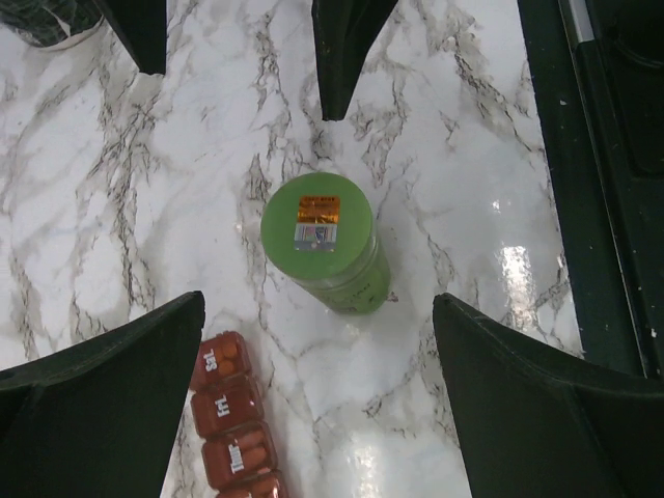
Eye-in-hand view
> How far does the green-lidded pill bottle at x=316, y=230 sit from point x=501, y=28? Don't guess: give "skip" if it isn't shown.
25.1 centimeters
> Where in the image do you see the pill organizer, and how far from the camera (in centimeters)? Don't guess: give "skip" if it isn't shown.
x=230, y=425, 23.8 centimeters
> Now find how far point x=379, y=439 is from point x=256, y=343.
9.9 centimeters
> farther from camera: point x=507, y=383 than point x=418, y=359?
No
